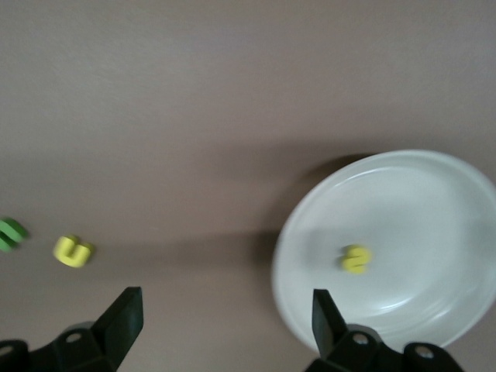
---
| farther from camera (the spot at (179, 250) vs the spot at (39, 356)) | The spot at (179, 250) |
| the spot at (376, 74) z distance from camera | 23.6 centimetres |
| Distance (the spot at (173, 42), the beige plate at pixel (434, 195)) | 24.6 centimetres |
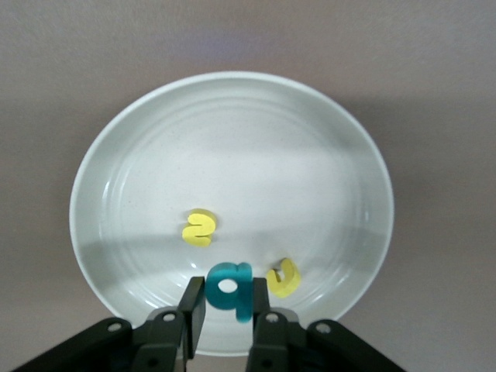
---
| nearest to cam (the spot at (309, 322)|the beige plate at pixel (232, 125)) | The beige plate at pixel (232, 125) |
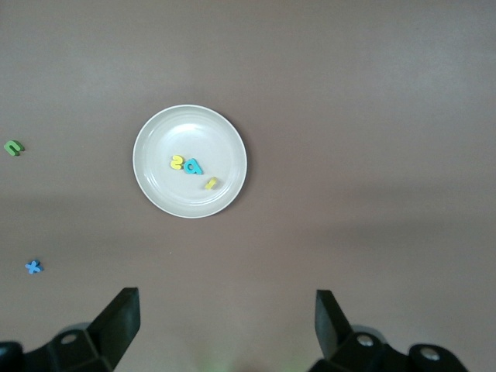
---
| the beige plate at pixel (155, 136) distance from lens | 52.6 centimetres |
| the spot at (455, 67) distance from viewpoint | 49.7 centimetres |
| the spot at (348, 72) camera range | 50.4 centimetres |
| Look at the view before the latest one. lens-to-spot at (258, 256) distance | 21.8 centimetres |
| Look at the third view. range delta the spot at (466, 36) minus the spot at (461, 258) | -8.5 centimetres |
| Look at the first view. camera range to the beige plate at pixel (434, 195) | 25.4 centimetres |
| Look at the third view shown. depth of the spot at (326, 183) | 54.7 centimetres |
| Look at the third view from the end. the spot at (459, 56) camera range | 23.4 centimetres |
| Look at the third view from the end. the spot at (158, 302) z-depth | 28.0 centimetres |
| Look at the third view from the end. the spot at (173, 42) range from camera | 22.6 centimetres |
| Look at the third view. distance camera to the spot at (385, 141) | 52.7 centimetres |
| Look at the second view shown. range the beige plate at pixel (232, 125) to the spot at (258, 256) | 9.7 centimetres |
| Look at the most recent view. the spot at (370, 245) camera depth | 57.1 centimetres |
